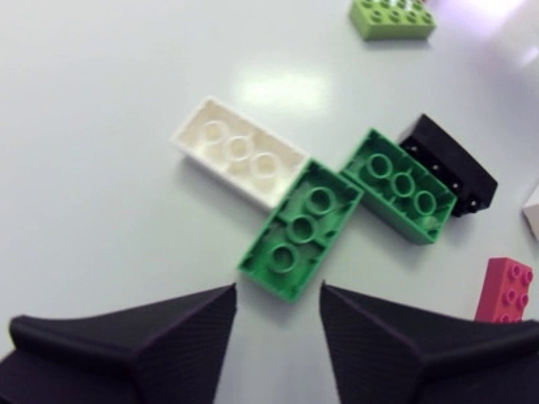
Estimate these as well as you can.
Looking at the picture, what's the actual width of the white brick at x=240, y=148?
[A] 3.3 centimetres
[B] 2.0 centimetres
A
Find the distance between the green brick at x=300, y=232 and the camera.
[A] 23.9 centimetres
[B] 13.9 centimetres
B
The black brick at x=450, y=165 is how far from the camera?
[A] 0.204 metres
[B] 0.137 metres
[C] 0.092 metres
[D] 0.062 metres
B
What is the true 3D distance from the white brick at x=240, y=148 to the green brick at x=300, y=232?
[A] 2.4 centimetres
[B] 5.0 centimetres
B
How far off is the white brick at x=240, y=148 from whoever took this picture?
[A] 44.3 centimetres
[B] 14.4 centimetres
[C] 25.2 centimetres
B
